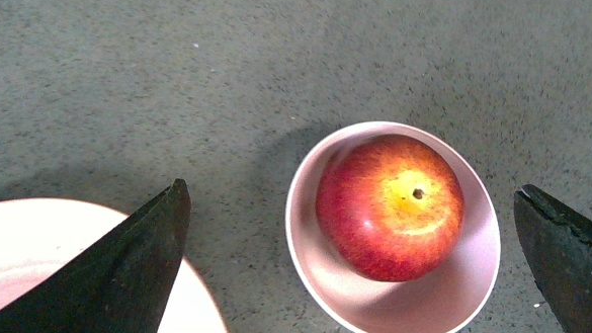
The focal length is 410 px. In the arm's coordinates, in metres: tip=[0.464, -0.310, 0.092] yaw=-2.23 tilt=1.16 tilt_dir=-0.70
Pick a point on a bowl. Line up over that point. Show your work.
Bowl: at (420, 311)
Where the gripper would land: (291, 312)
Error right in the picture ≈ 0.068 m
Error up in the picture ≈ -0.001 m
Picture right, in the arm's axes = (cos(yaw), sin(yaw)) = (cos(-2.23), sin(-2.23)) = (-0.612, -0.790)
Picture up, in the arm's axes = (-sin(yaw), cos(yaw)) = (0.790, -0.612)
Move = error right · picture right + error up · picture up = 0.068 · (-0.612, -0.790) + (-0.001) · (0.790, -0.612) = (-0.042, -0.053) m
New position = tip + move = (0.464, -0.310) + (-0.042, -0.053) = (0.422, -0.363) m
Distance to move = √((-0.042)² + (-0.053)²) = 0.068 m
Lined up before the move (within 0.02 m)? 0.068 ≥ 0.02, so no
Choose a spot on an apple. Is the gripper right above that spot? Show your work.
Apple: at (389, 196)
Where the gripper would land: (291, 312)
Error right in the picture ≈ 0.039 m
Error up in the picture ≈ 0.040 m
Picture right, in the arm's axes = (cos(yaw), sin(yaw)) = (cos(-2.23), sin(-2.23)) = (-0.612, -0.790)
Picture up, in the arm's axes = (-sin(yaw), cos(yaw)) = (0.790, -0.612)
Move = error right · picture right + error up · picture up = 0.039 · (-0.612, -0.790) + 0.040 · (0.790, -0.612) = (0.008, -0.055) m
New position = tip + move = (0.464, -0.310) + (0.008, -0.055) = (0.472, -0.365) m
Distance to move = √(0.008² + (-0.055)²) = 0.056 m
Lined up (within 0.02 m)? 0.056 ≥ 0.02, so no
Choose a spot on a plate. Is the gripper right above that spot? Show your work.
Plate: at (35, 235)
Where the gripper would land: (291, 312)
Error right in the picture ≈ -0.142 m
Error up in the picture ≈ 0.030 m
Picture right, in the arm's axes = (cos(yaw), sin(yaw)) = (cos(-2.23), sin(-2.23)) = (-0.612, -0.790)
Picture up, in the arm's axes = (-sin(yaw), cos(yaw)) = (0.790, -0.612)
Move = error right · picture right + error up · picture up = -0.142 · (-0.612, -0.790) + 0.030 · (0.790, -0.612) = (0.111, 0.094) m
New position = tip + move = (0.464, -0.310) + (0.111, 0.094) = (0.575, -0.216) m
Distance to move = √(0.111² + 0.094²) = 0.145 m
Lined up (within 0.02 m)? 0.145 ≥ 0.02, so no
